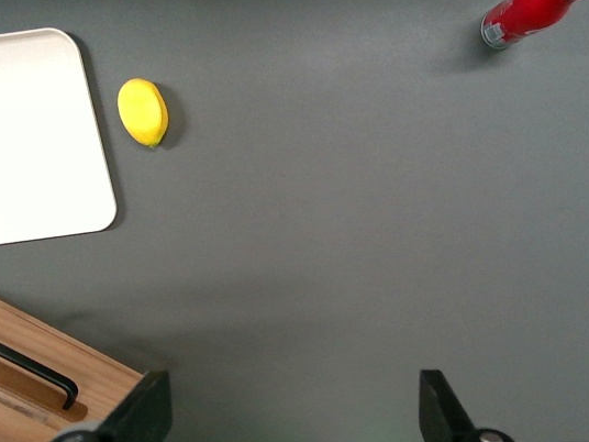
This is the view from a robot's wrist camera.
Would the yellow lemon be narrow enough to fit between fingers spread 100 mm apart? Reply YES or NO. YES
If the camera stays put, does the yellow lemon need to go right or left to end up horizontally centred? right
